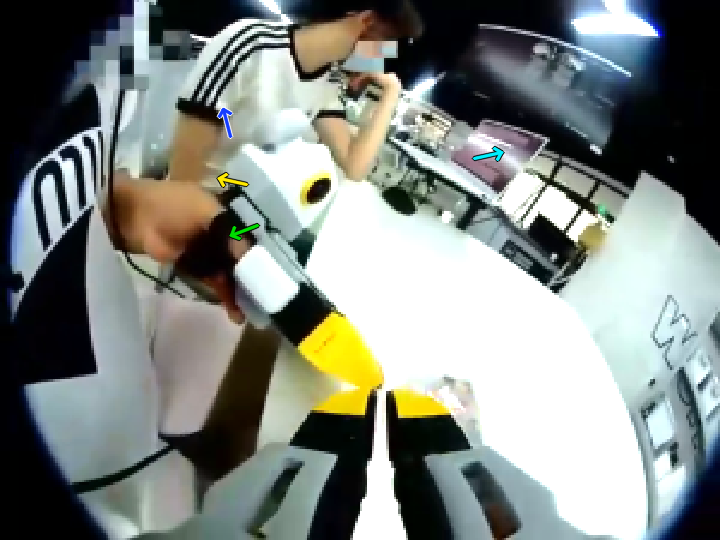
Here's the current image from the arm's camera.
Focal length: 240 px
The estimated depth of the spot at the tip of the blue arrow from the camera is 9.6 inches.
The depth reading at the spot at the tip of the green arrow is 4.4 inches.
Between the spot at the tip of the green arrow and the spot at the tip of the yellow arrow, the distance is 15.0 inches.
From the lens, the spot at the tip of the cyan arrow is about 21.4 inches away.
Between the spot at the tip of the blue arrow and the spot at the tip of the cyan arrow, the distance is 26.9 inches.
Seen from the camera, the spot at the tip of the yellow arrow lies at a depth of 14.4 inches.
